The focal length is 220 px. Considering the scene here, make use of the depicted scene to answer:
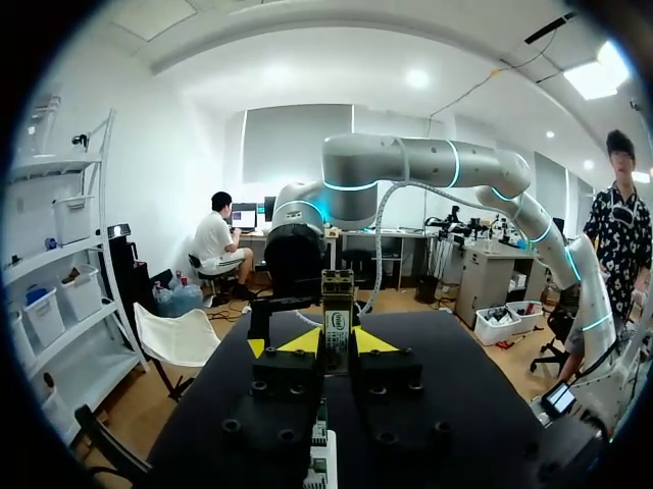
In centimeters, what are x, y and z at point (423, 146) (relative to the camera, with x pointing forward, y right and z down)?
(32.0, 15.1, -17.9)

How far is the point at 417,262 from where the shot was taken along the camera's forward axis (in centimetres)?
283.0

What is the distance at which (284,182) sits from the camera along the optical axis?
285.8 centimetres

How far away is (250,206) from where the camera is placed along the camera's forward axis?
2.73 metres

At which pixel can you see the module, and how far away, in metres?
(337, 317), 0.101 metres

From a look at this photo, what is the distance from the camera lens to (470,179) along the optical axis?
0.34 m

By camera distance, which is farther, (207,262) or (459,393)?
(207,262)

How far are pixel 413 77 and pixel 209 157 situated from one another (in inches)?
112.55

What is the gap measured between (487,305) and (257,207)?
3005 millimetres

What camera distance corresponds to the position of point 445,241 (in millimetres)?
2366

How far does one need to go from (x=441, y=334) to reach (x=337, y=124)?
9.582ft

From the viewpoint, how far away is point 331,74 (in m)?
1.83

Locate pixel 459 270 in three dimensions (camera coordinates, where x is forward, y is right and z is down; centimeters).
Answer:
(231.4, 150.5, 26.0)

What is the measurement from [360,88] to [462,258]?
90.88 inches

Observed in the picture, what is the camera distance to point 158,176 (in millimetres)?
1629

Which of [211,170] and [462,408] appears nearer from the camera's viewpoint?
[462,408]

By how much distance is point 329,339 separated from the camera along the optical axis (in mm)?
102

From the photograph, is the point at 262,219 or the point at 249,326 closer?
the point at 249,326
